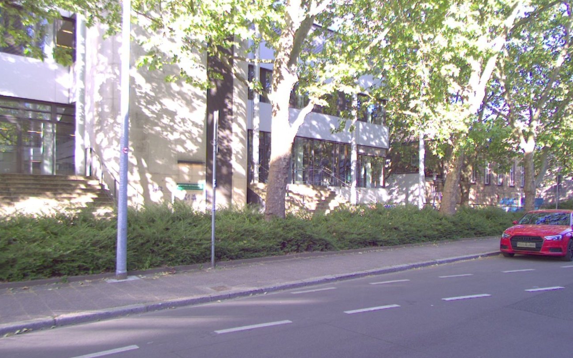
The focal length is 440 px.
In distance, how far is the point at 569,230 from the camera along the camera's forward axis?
12254mm

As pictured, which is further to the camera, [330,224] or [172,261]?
[330,224]

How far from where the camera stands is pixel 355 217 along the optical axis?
1433 centimetres

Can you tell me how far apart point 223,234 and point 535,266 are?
24.7ft

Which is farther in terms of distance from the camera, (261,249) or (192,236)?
(261,249)

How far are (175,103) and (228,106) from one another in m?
2.61

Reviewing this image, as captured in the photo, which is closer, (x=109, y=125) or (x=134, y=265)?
(x=134, y=265)

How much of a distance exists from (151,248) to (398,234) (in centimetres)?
818

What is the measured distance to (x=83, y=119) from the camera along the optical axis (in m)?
16.2

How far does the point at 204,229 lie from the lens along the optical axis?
32.9ft

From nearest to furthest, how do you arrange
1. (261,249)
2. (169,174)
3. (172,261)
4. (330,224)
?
(172,261) < (261,249) < (330,224) < (169,174)

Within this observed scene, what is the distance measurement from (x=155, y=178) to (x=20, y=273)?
1007 cm

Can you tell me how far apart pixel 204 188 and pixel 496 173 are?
45.7 meters

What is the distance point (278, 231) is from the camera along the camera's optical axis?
1080 cm

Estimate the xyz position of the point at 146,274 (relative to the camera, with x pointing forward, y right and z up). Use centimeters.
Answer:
(819, -265, -175)

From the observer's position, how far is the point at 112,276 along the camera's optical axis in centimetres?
783

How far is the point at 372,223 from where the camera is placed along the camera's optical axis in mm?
13597

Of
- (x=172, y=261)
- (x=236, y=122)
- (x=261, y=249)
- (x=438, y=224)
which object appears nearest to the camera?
(x=172, y=261)

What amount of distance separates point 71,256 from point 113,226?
122 cm

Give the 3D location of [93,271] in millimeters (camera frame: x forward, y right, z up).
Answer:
(7779, -3504, -1619)

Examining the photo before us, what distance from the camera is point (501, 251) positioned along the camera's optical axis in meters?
14.1

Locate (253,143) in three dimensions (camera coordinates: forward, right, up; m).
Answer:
(21.43, -1.63, 1.65)

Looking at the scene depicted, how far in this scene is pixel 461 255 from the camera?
40.7ft
